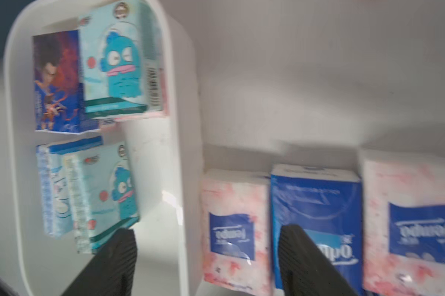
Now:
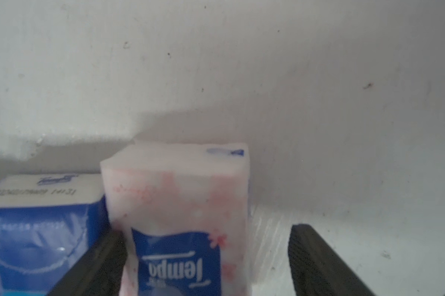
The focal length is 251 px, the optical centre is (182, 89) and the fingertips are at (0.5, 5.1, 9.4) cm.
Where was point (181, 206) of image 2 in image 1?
[435, 187]
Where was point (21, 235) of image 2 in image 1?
[311, 195]
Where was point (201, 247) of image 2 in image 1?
out of view
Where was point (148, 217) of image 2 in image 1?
[405, 194]
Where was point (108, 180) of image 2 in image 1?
[372, 168]
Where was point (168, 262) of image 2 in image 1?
[420, 226]
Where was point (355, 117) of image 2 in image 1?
out of view
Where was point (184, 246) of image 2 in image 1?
[435, 214]
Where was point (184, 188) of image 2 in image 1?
[438, 175]
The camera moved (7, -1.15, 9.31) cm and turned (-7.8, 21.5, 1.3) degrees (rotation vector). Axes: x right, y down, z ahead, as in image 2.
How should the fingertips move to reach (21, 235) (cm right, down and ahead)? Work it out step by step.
Same point in image 1: (311, 195)
Lens distortion: small
With the camera's turn undone = (311, 195) rotated by (7.8, -21.5, -1.3) degrees = (206, 146)
Shift in x = 206 − 21 = 185 px
Pixels from centre = 206 − 182 = 24 px
Depth = (focal length × move right − pixels from centre × move ahead) ÷ shift = (251 × 7 − 24 × 9.31) ÷ 185 = (1757 − 223.44) ÷ 185 = 1533.56 ÷ 185 = 8.3 cm
Right of the camera ≈ -5.4 cm
Down from the camera ≈ 4.5 cm
From the fingertips = (right, down, depth) − fingertips = (-5.4, 4.5, 8.3) − (0.5, 5.1, 9.4) = (-5.9, -0.6, -1.1) cm
Between the fingers? no
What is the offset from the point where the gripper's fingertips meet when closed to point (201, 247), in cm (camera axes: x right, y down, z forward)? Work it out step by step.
Same point in image 1: out of view, so can't triangulate
Depth by eye ≈ 8.5 cm
Right of the camera ≈ 0.6 cm
Down from the camera ≈ 5.0 cm
From the fingertips = (right, down, depth) − fingertips = (0.6, 5.0, 8.5) − (0.5, 5.1, 9.4) = (0.1, -0.1, -0.9) cm
Between the fingers? yes
